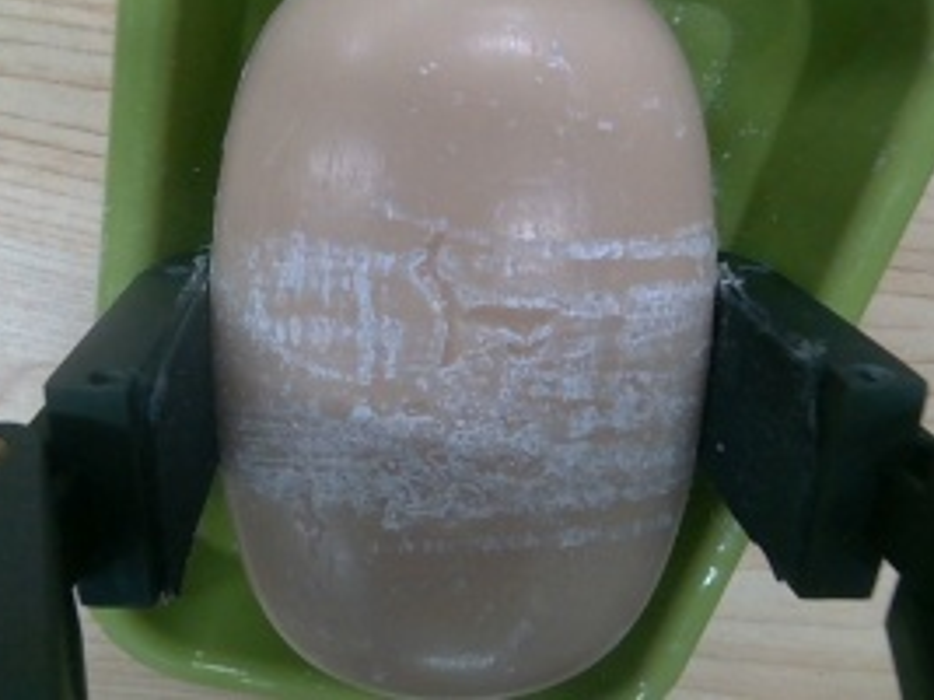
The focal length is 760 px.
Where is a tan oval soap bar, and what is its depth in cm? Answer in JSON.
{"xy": [463, 236], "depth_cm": 6.6}
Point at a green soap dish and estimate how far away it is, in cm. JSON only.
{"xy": [837, 26], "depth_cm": 10.2}
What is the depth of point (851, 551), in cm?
7.0
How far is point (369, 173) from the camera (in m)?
0.066
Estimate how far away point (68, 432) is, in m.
0.064
